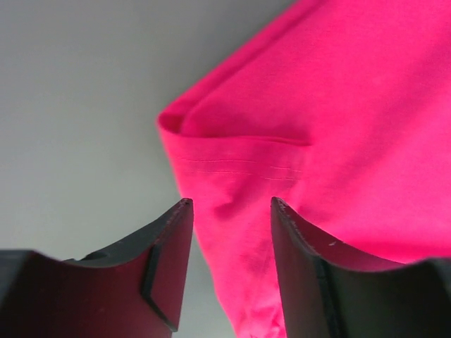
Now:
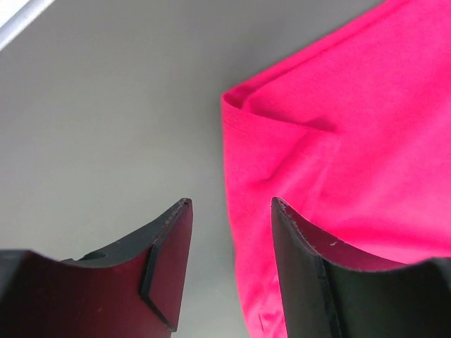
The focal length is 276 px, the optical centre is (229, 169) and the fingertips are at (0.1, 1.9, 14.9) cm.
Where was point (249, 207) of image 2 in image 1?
[217, 233]
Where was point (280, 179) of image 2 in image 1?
[246, 201]
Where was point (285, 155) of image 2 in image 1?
[247, 174]
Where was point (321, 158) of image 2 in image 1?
[295, 171]
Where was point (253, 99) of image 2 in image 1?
[196, 114]
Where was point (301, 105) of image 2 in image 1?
[259, 111]
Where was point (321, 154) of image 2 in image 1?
[294, 166]
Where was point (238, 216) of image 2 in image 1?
[208, 242]
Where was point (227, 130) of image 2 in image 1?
[172, 158]
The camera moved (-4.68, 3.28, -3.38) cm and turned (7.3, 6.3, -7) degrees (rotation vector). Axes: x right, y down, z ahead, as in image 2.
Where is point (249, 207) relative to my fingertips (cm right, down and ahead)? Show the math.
In image 1: (217, 233)
Lens distortion: small
Corrected for the turn = (217, 233) rotated by (-7.3, -6.3, 7) degrees = (175, 268)
Parallax in x = 175 - 249 = -74 px
Pixels from centre = 175 - 229 = -54 px
Depth = (focal length * move right - pixels from centre * move ahead) / parallax = (276 * (-4.68) - (-54) * (-3.38)) / (-74) = (-1291.68 - 182.52) / (-74) = -1474.2 / (-74) = 19.9 cm
Right of the camera = (x - centre x) * depth / focal length = (249 - 229) * 19.9 / 276 = 1.4 cm
Down from the camera = (y - centre y) * depth / focal length = (207 - 169) * 19.9 / 276 = 2.7 cm
From the fingertips = (right, down, depth) - fingertips = (1.4, 2.7, 19.9) - (0.1, 1.9, 14.9) = (1.3, 0.8, 5.0) cm
Would closing now pinch that exact spot? no
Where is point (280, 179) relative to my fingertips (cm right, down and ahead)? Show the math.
In image 1: (246, 201)
Lens distortion: small
Corrected for the turn = (246, 201) rotated by (-7.3, -6.3, 7) degrees = (209, 237)
Parallax in x = 209 - 280 = -71 px
Pixels from centre = 209 - 229 = -20 px
Depth = (focal length * move right - pixels from centre * move ahead) / parallax = (276 * (-4.68) - (-20) * (-3.38)) / (-71) = (-1291.68 - 67.6) / (-71) = -1359.28 / (-71) = 19.1 cm
Right of the camera = (x - centre x) * depth / focal length = (280 - 229) * 19.1 / 276 = 3.5 cm
Down from the camera = (y - centre y) * depth / focal length = (179 - 169) * 19.1 / 276 = 0.7 cm
From the fingertips = (right, down, depth) - fingertips = (3.5, 0.7, 19.1) - (0.1, 1.9, 14.9) = (3.4, -1.2, 4.2) cm
Would closing now pinch that exact spot? no
